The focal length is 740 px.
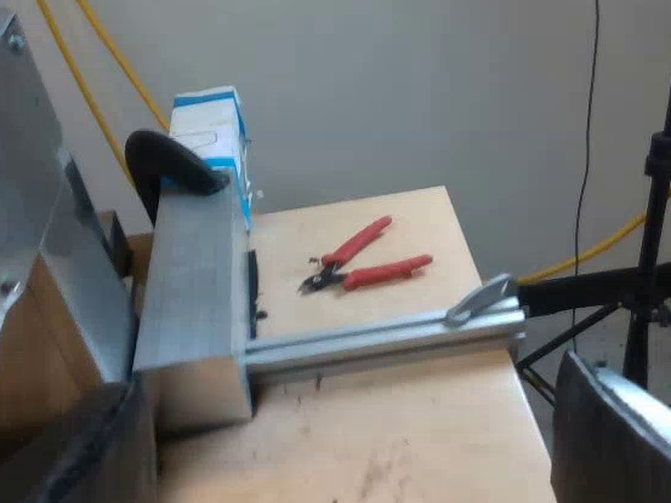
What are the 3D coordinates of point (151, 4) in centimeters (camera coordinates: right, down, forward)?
(-28.7, -38.5, 117.0)

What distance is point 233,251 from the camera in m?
0.691

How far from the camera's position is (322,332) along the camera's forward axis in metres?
0.660

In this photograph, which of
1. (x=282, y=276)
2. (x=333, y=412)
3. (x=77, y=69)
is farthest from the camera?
(x=77, y=69)

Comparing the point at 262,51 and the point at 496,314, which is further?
the point at 262,51

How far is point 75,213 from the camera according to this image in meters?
0.553

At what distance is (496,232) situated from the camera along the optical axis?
147.6 cm

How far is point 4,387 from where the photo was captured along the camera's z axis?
0.510 meters

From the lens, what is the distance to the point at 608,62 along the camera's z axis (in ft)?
4.167

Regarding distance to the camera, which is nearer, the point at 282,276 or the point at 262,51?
the point at 282,276

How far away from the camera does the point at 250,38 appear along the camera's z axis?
1213 millimetres

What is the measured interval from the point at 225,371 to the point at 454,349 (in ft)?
0.658

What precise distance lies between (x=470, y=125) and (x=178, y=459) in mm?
907

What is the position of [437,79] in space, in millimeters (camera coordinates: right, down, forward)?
(175, -295, 1274)

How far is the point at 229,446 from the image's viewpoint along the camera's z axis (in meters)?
0.606

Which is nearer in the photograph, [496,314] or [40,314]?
[40,314]

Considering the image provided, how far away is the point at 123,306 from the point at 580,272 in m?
1.201

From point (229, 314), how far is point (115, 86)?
0.762 m

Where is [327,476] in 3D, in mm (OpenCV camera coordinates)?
(-6, 173, 568)

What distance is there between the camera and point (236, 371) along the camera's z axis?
579 millimetres

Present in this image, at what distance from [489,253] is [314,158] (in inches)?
16.64

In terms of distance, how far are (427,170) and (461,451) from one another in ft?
2.859

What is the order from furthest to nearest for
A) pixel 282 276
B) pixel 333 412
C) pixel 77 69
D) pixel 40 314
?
1. pixel 77 69
2. pixel 282 276
3. pixel 333 412
4. pixel 40 314
